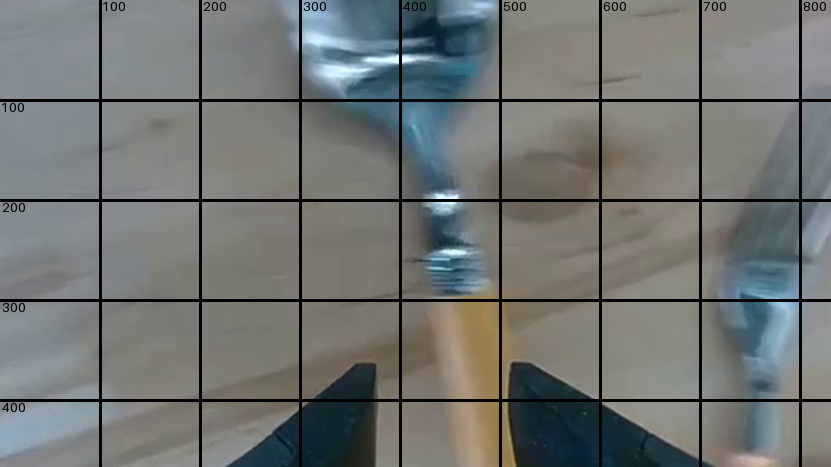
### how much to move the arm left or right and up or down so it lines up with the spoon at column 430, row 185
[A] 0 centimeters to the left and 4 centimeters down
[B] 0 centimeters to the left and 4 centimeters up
[B]

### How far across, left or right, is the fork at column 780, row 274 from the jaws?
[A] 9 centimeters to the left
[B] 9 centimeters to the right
[B]

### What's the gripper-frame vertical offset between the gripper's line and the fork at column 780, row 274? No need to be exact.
1 centimeter up

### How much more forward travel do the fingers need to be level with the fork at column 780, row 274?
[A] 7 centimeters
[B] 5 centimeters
[B]

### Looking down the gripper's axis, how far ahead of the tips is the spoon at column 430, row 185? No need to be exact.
3 centimeters

